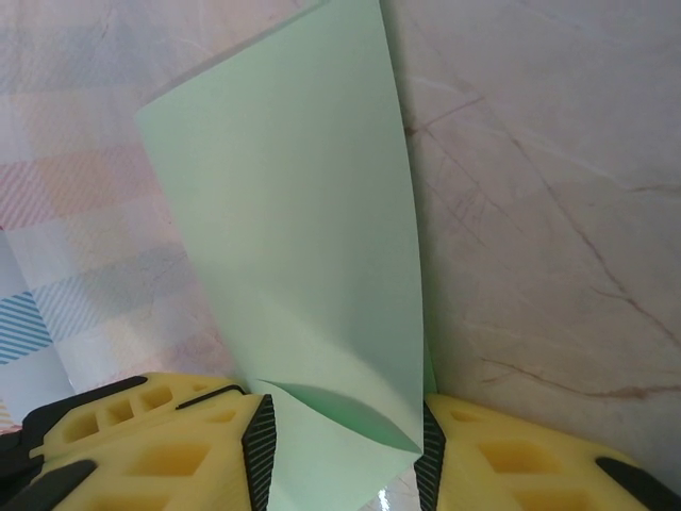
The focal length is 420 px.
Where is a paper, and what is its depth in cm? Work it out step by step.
Location: (278, 151)
Edges: (251, 45), (398, 473)
Span in the image = √((398 - 251)² + (473 - 45)²) = 453 px
Physical span ≈ 11.0 cm
Distance = focal length · physical span / span in the image = 420 · 11.0 / 453 = 10.2 cm
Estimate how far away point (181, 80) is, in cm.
11.9
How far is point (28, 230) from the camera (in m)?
0.396
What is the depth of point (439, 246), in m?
0.077
